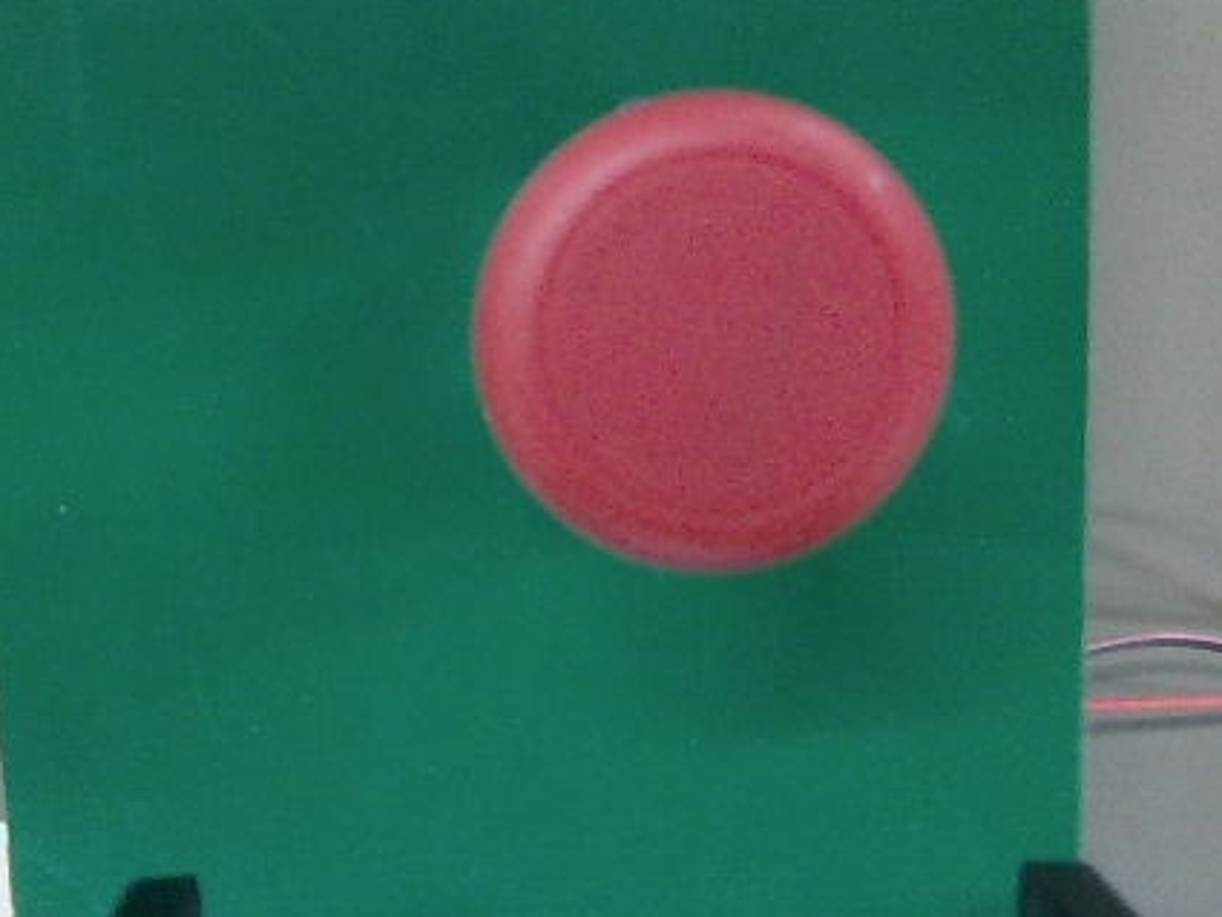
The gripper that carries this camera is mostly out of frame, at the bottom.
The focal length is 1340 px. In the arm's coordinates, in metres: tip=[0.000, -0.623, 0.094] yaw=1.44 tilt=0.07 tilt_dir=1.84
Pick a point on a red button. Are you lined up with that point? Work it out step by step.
Red button: at (717, 329)
Going straight down, the gripper lands at: (576, 816)
Offset right in the image ≈ 0.015 m
Offset up in the image ≈ 0.068 m
Image right, in the arm's axes = (cos(yaw), sin(yaw)) = (cos(1.44), sin(1.44)) = (0.130, 0.991)
Image up, in the arm's axes = (-sin(yaw), cos(yaw)) = (-0.991, 0.130)
Move = offset right · image right + offset up · image up = 0.015 · (0.130, 0.991) + 0.068 · (-0.991, 0.130) = (-0.065, 0.024) m
New position = tip + move = (0.000, -0.623) + (-0.065, 0.024) = (-0.065, -0.599) m
Distance to move = √((-0.065)² + 0.024²) = 0.069 m
Lined up (within 0.02 m)? 0.069 ≥ 0.02, so no
